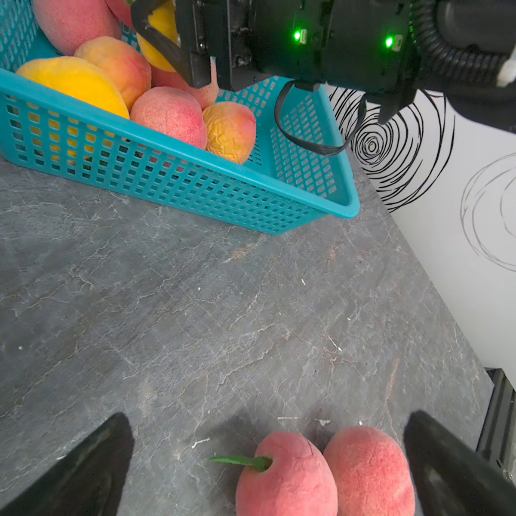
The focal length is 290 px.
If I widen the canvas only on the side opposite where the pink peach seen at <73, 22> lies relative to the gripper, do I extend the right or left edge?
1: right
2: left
1

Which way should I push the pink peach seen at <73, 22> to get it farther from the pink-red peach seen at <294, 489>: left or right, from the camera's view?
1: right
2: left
2

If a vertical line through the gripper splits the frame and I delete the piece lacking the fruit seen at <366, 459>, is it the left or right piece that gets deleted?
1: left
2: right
1

